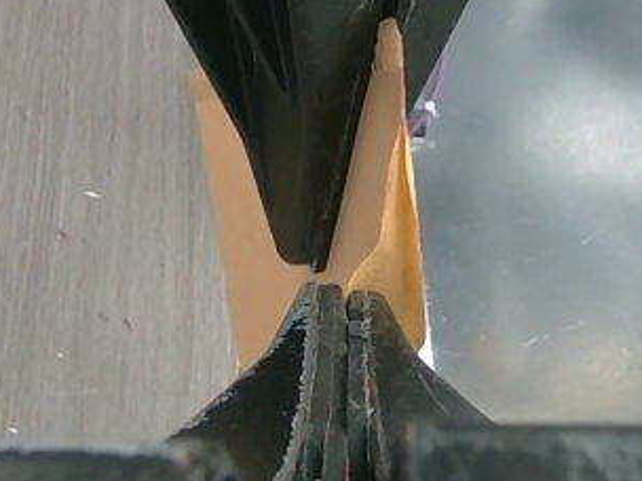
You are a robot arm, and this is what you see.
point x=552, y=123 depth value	69.6 centimetres
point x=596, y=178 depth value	68.1 centimetres
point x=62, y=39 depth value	60.5 centimetres
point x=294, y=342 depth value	11.2 centimetres
